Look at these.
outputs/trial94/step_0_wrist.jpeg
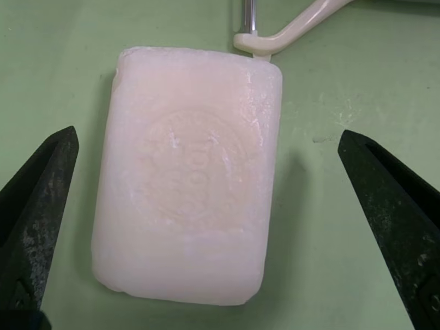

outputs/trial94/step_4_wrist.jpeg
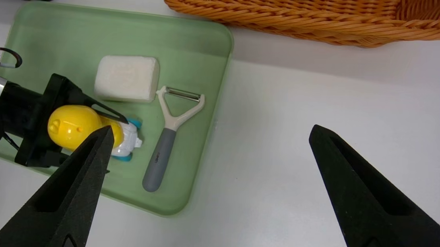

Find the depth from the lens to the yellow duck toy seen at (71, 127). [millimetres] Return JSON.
{"value_mm": 260}
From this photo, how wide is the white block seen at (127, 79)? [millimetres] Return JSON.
{"value_mm": 62}
